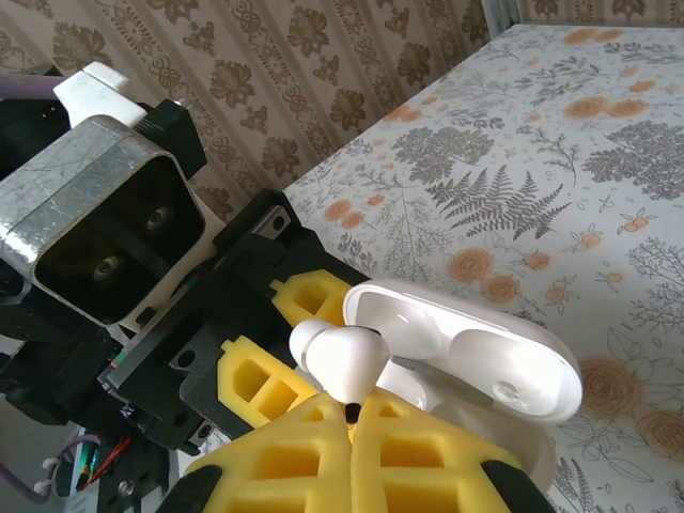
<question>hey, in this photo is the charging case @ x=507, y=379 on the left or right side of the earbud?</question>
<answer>right</answer>
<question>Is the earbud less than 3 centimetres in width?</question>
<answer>yes</answer>
